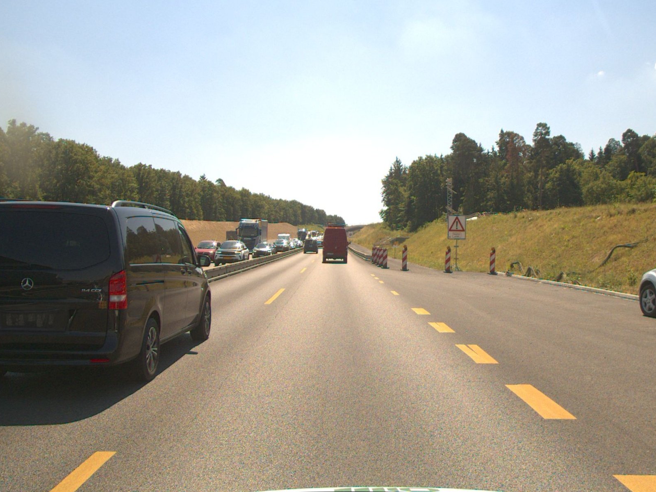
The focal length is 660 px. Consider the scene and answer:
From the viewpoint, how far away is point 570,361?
8.92m

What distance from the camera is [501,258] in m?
42.5

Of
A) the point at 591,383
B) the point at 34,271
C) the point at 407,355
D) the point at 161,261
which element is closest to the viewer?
the point at 34,271

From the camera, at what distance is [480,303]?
17694 millimetres

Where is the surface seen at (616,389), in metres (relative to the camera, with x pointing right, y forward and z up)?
(3.12, 7.07, -1.49)

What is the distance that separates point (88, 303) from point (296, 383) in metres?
2.54

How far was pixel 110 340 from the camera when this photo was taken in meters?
5.97

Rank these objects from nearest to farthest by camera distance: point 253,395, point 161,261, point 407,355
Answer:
point 253,395
point 161,261
point 407,355

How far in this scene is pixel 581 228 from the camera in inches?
1427

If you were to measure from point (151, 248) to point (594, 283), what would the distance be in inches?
886

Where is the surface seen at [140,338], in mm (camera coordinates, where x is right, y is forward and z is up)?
(-1935, 6907, -913)

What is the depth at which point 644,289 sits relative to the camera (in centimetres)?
1555

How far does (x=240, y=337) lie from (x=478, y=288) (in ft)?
49.2

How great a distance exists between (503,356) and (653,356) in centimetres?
220

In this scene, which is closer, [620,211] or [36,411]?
[36,411]

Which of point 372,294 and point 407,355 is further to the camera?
point 372,294

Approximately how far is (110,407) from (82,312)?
97 centimetres

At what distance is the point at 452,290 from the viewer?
75.0 feet

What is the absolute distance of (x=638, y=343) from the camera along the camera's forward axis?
10.6 metres

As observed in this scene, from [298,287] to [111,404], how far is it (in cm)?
1718

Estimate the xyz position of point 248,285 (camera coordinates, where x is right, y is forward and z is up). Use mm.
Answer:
(-2854, 23948, -1354)

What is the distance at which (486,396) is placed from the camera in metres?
6.83

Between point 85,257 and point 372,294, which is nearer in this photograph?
point 85,257
